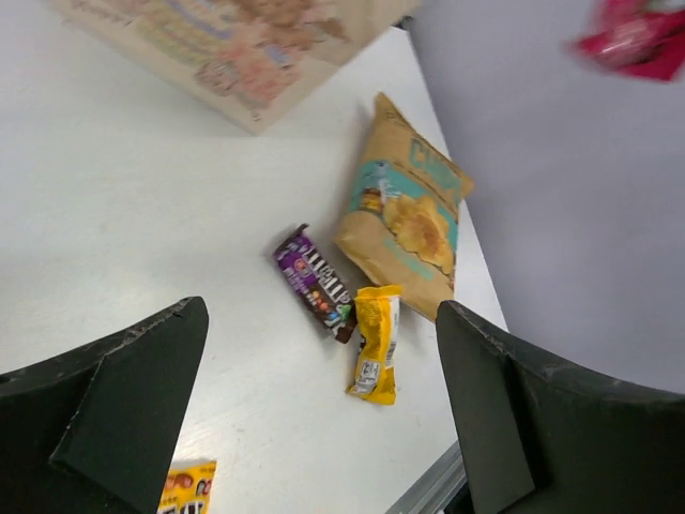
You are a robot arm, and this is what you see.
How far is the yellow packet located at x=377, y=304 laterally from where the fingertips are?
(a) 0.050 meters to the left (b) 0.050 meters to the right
b
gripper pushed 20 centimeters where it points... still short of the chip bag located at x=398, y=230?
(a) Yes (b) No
a
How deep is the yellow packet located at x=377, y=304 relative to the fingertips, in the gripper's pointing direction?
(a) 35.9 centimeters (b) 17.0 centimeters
b
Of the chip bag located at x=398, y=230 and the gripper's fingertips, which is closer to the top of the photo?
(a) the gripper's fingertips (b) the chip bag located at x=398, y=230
b
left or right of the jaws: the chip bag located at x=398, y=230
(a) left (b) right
b
